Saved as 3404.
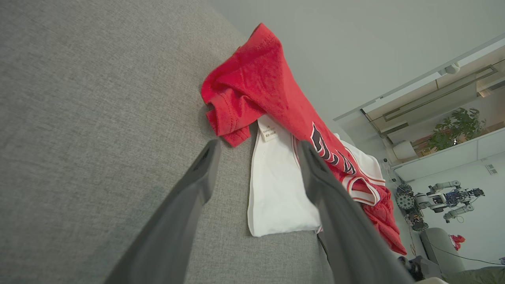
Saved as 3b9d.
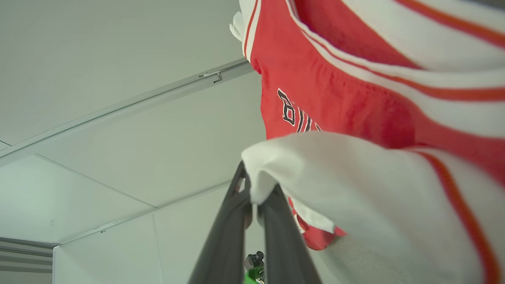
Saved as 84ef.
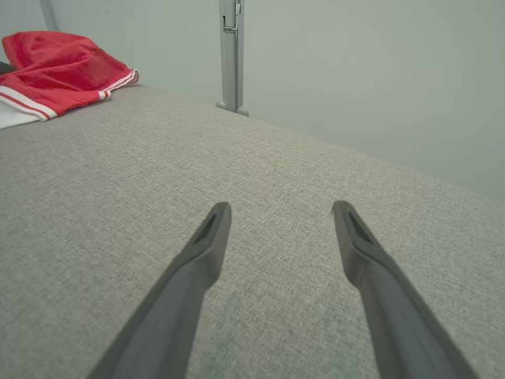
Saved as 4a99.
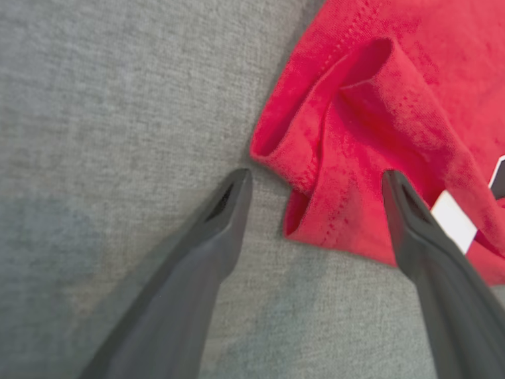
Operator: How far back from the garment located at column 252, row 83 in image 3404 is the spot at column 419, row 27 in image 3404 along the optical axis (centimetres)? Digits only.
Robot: 42.0
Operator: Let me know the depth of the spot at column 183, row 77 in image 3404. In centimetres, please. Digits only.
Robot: 18.1
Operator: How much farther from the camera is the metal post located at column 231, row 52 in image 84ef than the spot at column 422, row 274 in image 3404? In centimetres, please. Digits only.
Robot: 46.1
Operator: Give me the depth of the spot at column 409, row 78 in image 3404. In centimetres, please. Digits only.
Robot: 76.4
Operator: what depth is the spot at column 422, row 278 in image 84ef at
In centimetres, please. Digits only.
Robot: 14.0
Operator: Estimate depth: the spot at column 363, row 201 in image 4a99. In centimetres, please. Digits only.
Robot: 11.4
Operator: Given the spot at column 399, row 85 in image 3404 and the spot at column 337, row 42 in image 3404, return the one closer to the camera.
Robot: spot at column 337, row 42 in image 3404
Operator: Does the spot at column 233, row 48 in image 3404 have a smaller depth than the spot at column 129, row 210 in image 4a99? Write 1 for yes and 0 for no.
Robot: 0
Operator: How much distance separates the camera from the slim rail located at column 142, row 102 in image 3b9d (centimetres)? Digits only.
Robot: 72.9
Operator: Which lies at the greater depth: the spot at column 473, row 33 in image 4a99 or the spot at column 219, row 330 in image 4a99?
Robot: spot at column 473, row 33 in image 4a99
